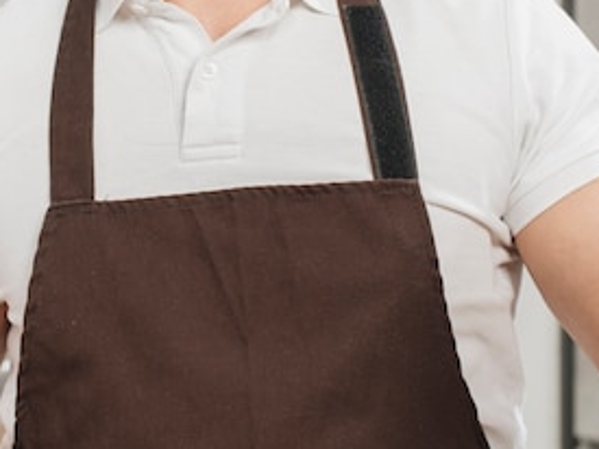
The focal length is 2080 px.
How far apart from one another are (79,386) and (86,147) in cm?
20

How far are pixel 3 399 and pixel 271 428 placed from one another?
0.29 m

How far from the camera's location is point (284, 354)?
167cm

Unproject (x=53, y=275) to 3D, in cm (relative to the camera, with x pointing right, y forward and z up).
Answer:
(-20, 171, -4)

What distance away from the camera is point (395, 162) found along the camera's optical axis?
5.49 feet

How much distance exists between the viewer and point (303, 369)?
1663 mm

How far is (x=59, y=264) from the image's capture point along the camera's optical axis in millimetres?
1703

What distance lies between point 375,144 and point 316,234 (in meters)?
0.09

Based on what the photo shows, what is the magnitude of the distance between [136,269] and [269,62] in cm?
20

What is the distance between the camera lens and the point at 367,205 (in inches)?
65.8

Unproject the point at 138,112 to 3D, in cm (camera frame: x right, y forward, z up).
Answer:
(-13, 172, 9)

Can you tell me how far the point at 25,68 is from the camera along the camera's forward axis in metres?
1.77

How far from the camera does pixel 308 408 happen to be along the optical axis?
166 centimetres

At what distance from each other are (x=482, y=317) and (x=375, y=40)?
0.80 feet

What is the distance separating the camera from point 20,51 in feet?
5.85

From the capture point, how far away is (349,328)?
1671 millimetres

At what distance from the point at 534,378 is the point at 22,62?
104 cm

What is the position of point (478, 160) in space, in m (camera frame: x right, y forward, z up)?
(0.14, 1.66, 0.05)
